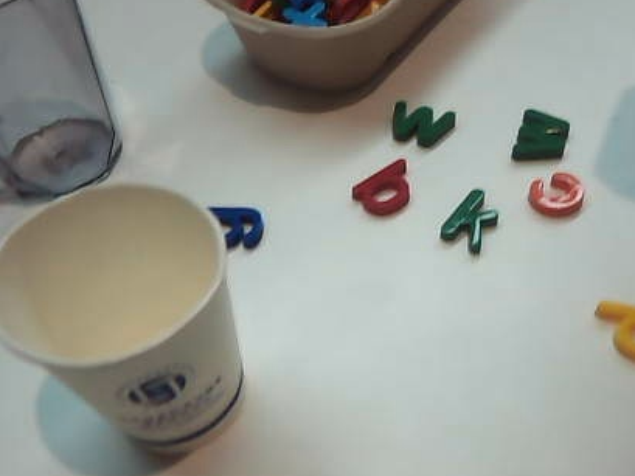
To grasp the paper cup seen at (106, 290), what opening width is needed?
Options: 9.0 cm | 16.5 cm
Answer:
9.0 cm
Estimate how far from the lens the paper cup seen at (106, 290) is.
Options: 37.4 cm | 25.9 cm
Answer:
25.9 cm
